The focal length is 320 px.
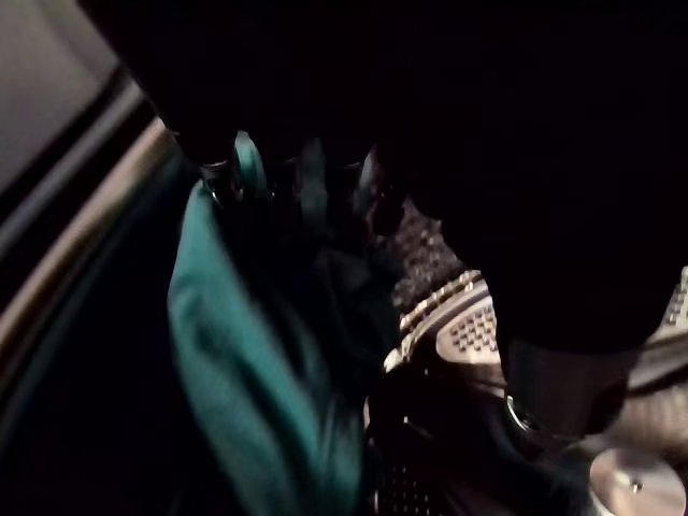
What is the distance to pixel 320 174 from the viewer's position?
0.13 metres

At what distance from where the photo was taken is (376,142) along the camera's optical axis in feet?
0.26

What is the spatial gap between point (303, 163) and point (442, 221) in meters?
0.06

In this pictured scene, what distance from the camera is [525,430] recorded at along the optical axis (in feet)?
0.57

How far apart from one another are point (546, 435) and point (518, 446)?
0.084 ft

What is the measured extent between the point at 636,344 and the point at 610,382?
25 mm

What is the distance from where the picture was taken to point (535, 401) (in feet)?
0.50

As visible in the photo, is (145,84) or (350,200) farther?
(350,200)

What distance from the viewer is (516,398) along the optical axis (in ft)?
0.52

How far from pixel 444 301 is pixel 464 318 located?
1.58 inches

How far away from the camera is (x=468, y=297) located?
1.581 ft

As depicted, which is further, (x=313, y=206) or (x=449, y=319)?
(x=449, y=319)

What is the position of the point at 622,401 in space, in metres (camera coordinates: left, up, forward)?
(-0.117, -0.057, 0.141)

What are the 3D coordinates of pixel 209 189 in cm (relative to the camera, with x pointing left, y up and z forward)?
(6.5, 3.6, 14.6)

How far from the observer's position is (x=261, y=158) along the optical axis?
122mm

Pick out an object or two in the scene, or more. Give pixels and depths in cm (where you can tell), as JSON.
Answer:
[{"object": "crumpled teal cloth garment", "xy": [248, 367]}, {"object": "perforated steel drum", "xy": [462, 324], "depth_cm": 46.0}]

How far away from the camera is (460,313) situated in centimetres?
47.4

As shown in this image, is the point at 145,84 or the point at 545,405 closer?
the point at 145,84
